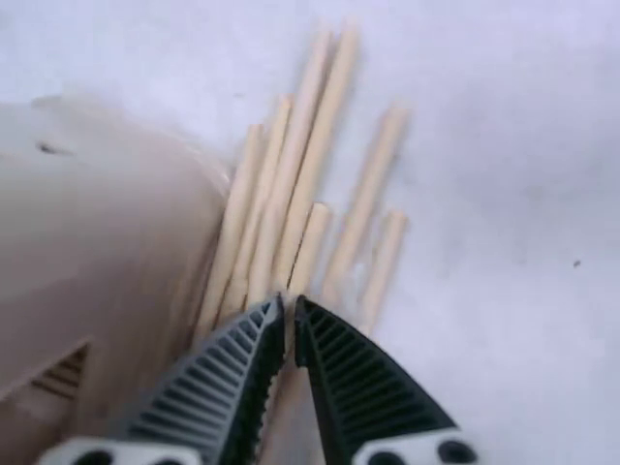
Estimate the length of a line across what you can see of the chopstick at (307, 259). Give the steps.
Actual size ≈ 2.9 cm
Endpoints: (296, 296), (324, 204)
Apparent size = √((324 − 296)² + (296 − 204)²) = 96 px
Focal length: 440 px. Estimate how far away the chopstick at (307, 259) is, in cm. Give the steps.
Depth = focal length × actual size ÷ apparent size = 440 × 2.9 ÷ 96 = 13.3 cm
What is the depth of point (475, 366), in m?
0.128
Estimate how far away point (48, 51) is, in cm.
13.3
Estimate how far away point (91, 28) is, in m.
0.130
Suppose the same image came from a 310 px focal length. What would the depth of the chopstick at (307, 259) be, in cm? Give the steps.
Depth = focal length × actual size ÷ apparent size = 310 × 2.9 ÷ 96 = 9.4 cm
